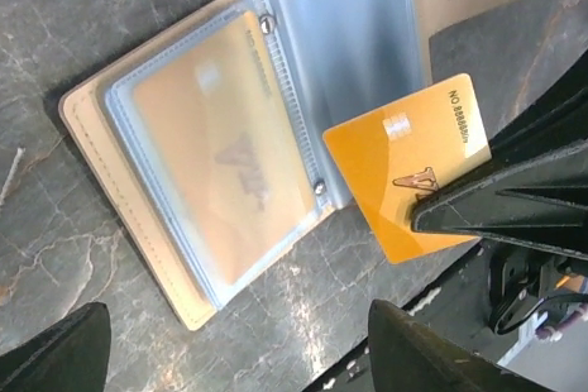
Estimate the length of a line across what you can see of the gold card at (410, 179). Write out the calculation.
Real size ~ 5.3 cm
Opposite edges: (357, 202), (489, 146)
Size in pixels = sqrt((489 - 357)**2 + (202 - 146)**2) = 143 px
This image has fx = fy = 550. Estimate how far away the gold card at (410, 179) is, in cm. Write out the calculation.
Distance = focal length * real size / size in pixels = 550 * 5.3 / 143 = 20.4 cm
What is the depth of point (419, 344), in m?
0.109
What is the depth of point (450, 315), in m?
0.348
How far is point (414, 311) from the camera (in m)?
0.321
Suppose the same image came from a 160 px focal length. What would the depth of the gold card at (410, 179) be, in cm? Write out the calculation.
Distance = focal length * real size / size in pixels = 160 * 5.3 / 143 = 5.9 cm
